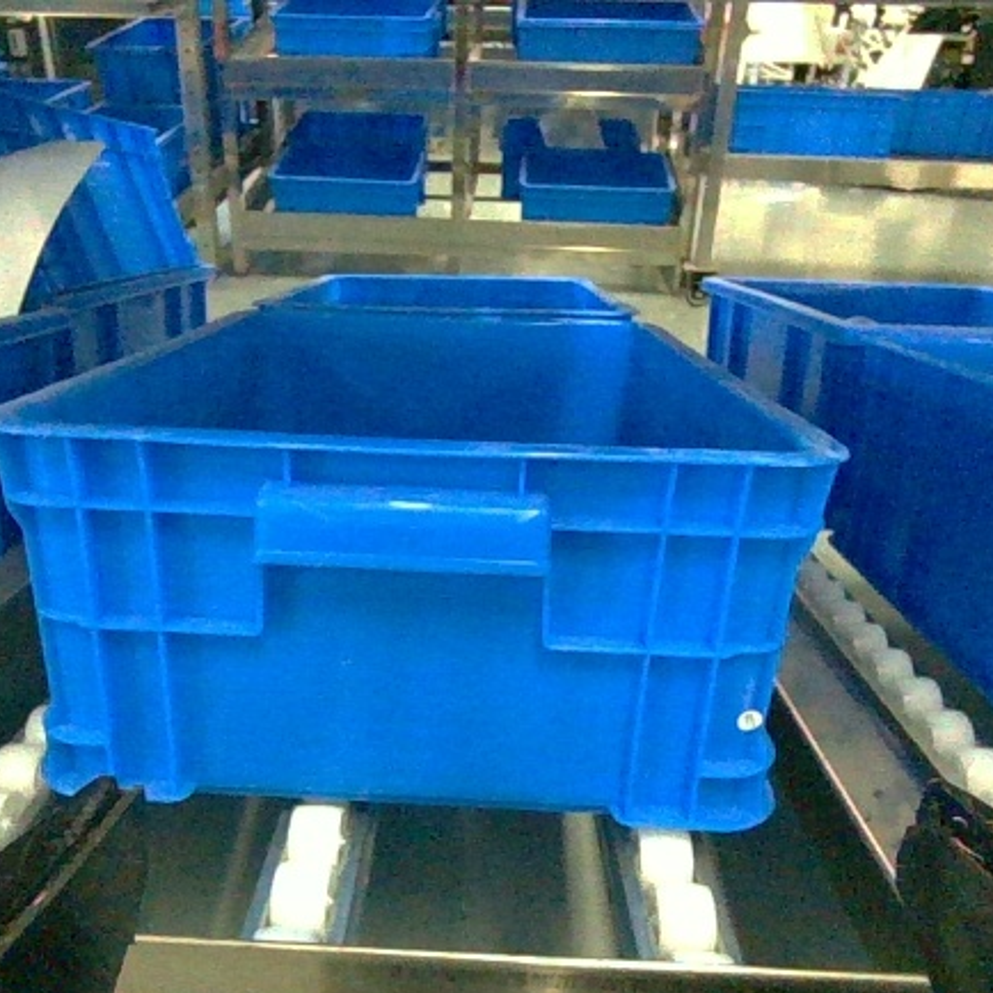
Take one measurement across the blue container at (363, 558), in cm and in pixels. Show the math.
Actual span ≈ 28.5 cm
Opposite edges: (26, 540), (789, 582)
Span in the image = √((789 - 26)² + (582 - 540)²) = 764 px
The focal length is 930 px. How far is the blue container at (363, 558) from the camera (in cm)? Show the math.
Depth = focal length · actual span / span in the image = 930 · 28.5 / 764 = 34.7 cm
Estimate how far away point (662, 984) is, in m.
0.289
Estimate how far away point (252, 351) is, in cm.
70.3
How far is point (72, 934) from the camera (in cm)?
8.6
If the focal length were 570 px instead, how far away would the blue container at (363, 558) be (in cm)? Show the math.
Depth = focal length · actual span / span in the image = 570 · 28.5 / 764 = 21.3 cm
